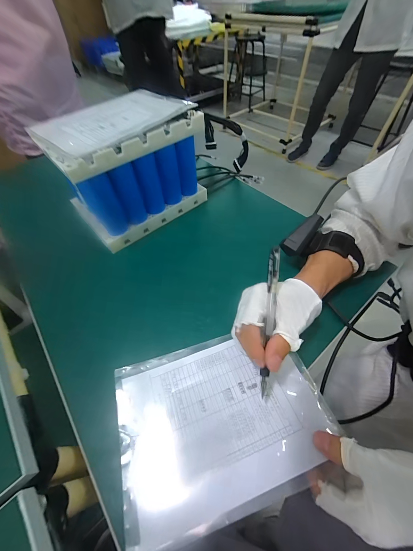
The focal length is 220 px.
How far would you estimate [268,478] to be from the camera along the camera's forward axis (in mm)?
214

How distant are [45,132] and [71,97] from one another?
77.7cm

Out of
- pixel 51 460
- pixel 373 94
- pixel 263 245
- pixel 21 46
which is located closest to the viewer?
pixel 51 460

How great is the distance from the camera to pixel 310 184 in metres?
1.691

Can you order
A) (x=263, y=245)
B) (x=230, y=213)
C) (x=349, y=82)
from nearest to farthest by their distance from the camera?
(x=263, y=245) → (x=230, y=213) → (x=349, y=82)

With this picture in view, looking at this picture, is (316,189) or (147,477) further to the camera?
(316,189)

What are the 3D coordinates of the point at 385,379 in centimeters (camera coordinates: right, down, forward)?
(27.2, 15.8, 33.2)

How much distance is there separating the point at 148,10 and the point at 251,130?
1.014m

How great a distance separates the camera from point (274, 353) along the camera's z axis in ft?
0.718

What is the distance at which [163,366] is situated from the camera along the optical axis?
0.282 m

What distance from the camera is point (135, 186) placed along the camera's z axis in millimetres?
371

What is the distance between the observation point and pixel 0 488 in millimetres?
194

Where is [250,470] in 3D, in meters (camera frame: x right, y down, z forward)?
(0.044, 0.195, 0.220)

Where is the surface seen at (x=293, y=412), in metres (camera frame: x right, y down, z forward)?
(0.099, 0.155, 0.248)

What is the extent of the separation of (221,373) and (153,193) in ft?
1.080

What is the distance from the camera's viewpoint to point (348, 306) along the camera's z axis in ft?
1.081

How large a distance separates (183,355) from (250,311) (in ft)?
0.394

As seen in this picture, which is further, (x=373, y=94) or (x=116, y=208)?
(x=373, y=94)

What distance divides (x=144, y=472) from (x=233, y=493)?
0.090 m

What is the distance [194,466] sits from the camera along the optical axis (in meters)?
0.224

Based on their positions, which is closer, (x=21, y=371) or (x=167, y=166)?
(x=21, y=371)

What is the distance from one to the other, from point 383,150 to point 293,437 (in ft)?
6.591

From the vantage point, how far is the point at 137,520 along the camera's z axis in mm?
200
